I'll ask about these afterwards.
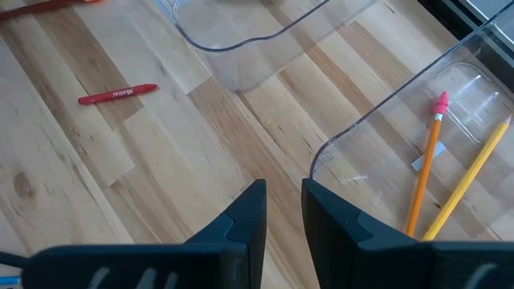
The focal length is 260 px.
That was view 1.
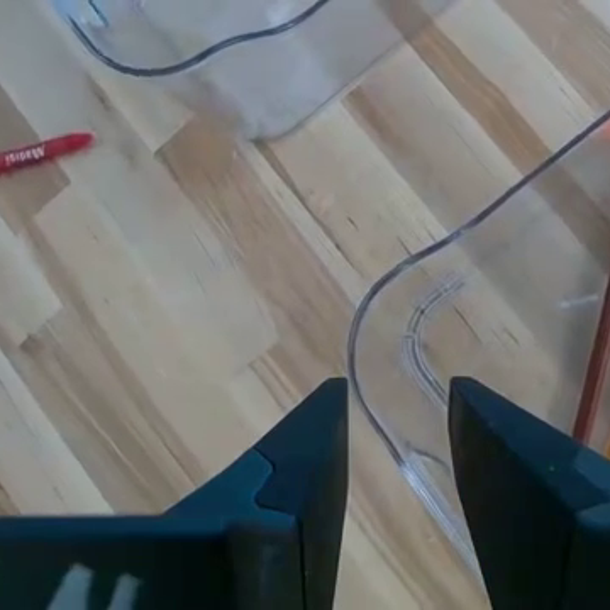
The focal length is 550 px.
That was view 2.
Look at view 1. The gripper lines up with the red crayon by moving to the left.
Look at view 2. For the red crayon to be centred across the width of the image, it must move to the right.
